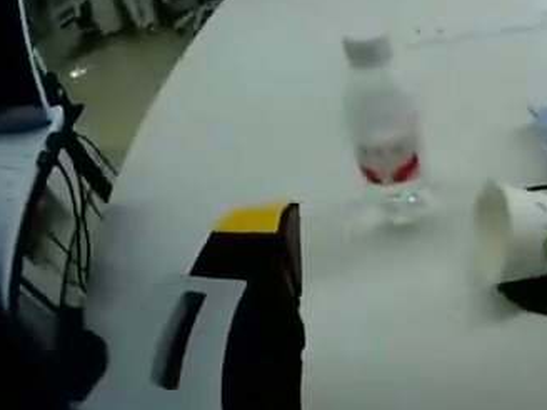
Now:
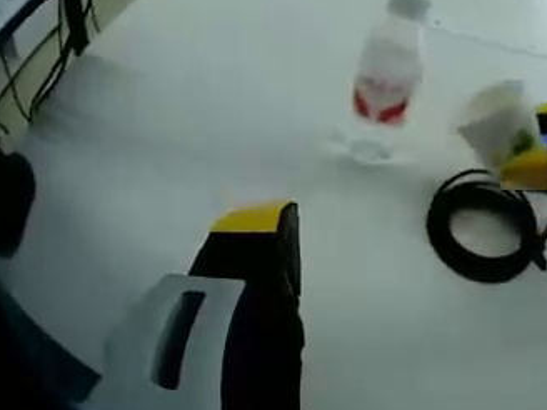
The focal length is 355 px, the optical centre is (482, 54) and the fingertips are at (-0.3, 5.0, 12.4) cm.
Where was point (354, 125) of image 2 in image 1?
[374, 191]
